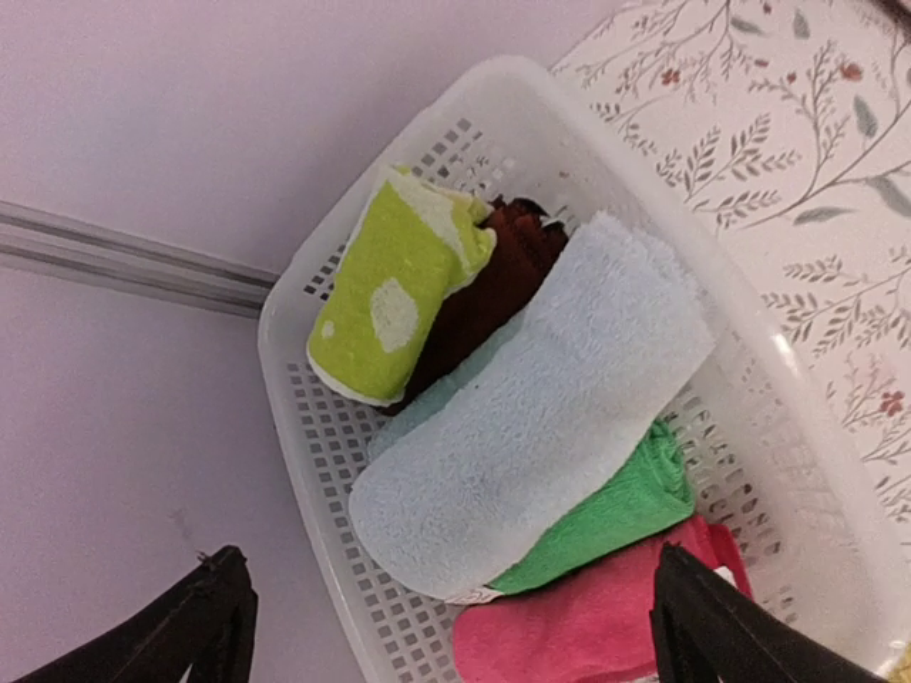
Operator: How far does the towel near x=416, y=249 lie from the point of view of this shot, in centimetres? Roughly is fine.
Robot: 24 centimetres
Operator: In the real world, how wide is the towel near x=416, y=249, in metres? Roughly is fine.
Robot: 0.06 metres
